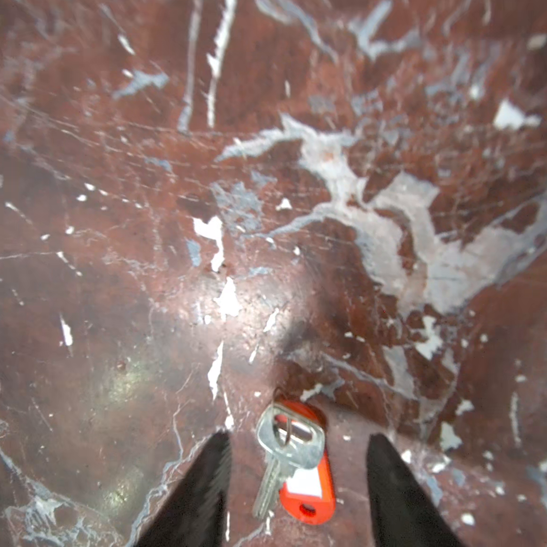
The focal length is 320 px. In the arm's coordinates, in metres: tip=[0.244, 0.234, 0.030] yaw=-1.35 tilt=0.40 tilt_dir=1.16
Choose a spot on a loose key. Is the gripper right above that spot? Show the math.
Loose key: at (287, 447)
Spot straight below the gripper: (307, 410)
Offset right in the image: about -0.006 m
Offset up in the image: about -0.014 m
Image right, in the arm's axes = (cos(yaw), sin(yaw)) = (cos(-1.35), sin(-1.35)) = (0.219, -0.976)
Image up, in the arm's axes = (-sin(yaw), cos(yaw)) = (0.976, 0.219)
Move = offset right * image right + offset up * image up = -0.006 * (0.219, -0.976) + (-0.014) * (0.976, 0.219) = (-0.015, 0.003) m
Goal = tip + move = (0.244, 0.234) + (-0.015, 0.003) = (0.229, 0.237) m
Distance to move = sqrt((-0.015)^2 + 0.003^2) = 0.015 m
Lined up (within 0.02 m)? 0.015 < 0.02, so yes
